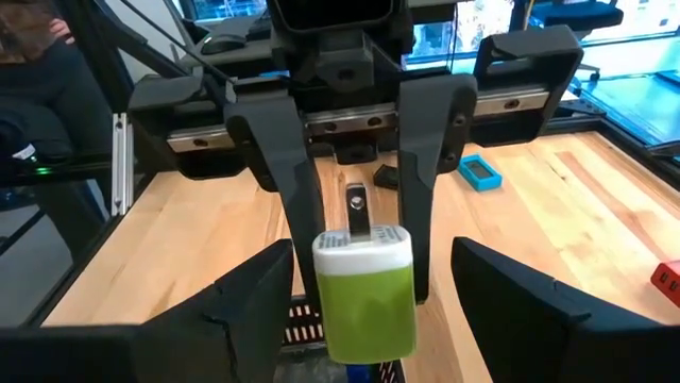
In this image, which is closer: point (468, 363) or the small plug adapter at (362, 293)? The small plug adapter at (362, 293).
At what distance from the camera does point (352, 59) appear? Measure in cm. About 13.0 cm.
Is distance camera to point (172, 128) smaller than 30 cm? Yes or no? Yes.
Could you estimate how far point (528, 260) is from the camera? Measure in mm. About 350 mm.
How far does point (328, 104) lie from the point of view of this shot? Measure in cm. About 14.8 cm.
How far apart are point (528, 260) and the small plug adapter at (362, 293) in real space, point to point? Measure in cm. About 32.0 cm.
